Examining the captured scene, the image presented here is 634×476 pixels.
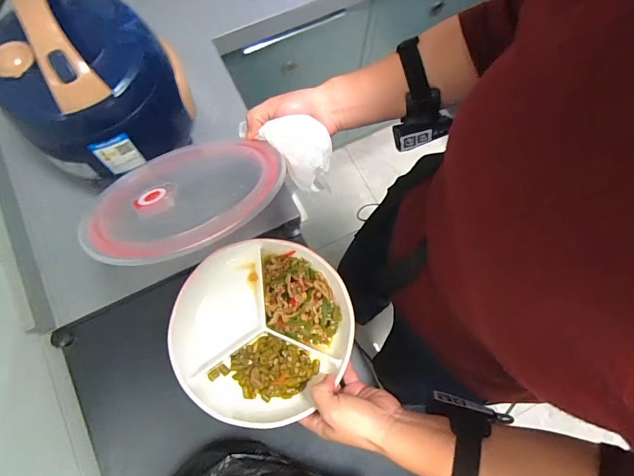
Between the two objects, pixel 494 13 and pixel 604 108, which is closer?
pixel 604 108

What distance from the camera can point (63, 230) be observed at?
603mm

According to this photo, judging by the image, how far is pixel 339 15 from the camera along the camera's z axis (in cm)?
76.0

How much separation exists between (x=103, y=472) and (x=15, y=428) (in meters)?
0.16

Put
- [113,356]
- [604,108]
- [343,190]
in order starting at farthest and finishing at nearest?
[343,190] > [113,356] > [604,108]

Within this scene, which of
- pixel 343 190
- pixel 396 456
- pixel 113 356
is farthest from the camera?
pixel 343 190

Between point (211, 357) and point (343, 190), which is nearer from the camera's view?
point (211, 357)

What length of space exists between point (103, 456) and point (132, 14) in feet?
1.91

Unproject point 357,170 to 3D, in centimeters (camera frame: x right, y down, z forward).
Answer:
(15.2, -25.4, 140.3)

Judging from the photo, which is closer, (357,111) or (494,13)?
(494,13)

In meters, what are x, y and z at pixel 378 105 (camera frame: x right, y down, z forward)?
(0.068, -0.147, 0.413)

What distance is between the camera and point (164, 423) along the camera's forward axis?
0.55m

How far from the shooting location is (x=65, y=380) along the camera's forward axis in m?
0.51

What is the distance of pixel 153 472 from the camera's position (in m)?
0.51

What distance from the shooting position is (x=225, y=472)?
421mm

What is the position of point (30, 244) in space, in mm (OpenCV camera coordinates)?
(-427, 9, 557)

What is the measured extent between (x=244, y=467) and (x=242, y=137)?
0.38 m

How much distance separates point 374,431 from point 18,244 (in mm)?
555

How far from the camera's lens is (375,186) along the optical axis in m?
1.43

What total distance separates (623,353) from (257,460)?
0.40 metres

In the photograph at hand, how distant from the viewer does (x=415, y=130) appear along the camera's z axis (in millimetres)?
444

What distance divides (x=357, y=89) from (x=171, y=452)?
543 mm

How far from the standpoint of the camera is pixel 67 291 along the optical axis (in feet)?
1.80
